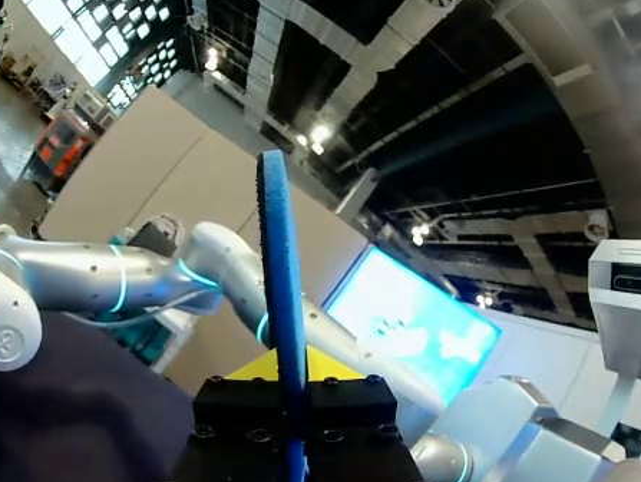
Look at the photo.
(1) How far from the spot at pixel (508, 264) is the spot at pixel (134, 72)?
A. 18.5 ft
B. 5.2 ft
C. 35.0 ft
D. 9.8 ft
Solution: C. 35.0 ft
(2) Estimate depth: the spot at pixel (266, 131).
A. 40.0 ft
B. 61.1 ft
C. 93.4 ft
D. 26.2 ft
Solution: D. 26.2 ft
(3) how far the spot at pixel (148, 135) from the spot at pixel (511, 50)
A. 14.9 ft
B. 3.1 ft
C. 6.8 ft
D. 1.4 ft
Solution: A. 14.9 ft
(4) Which is the closer of the two, the spot at pixel (134, 72) or the spot at pixel (469, 96)?
A. the spot at pixel (134, 72)
B. the spot at pixel (469, 96)
Solution: B. the spot at pixel (469, 96)
(5) Tell me how far into the scene the spot at pixel (471, 380) sits, measured from the camera.
A. 4.8 ft
B. 7.2 ft
Solution: A. 4.8 ft
(6) What's the distance to the spot at pixel (148, 135) from the camera position?
A. 6.9 ft
B. 11.7 ft
C. 4.1 ft
Solution: A. 6.9 ft
(7) Give me the depth of the spot at pixel (511, 50).
A. 14.3 ft
B. 9.8 ft
Solution: B. 9.8 ft
(8) Tell me the distance from the viewpoint to the spot at pixel (508, 264).
A. 22.8 ft
B. 10.9 ft
C. 5.2 ft
Solution: A. 22.8 ft
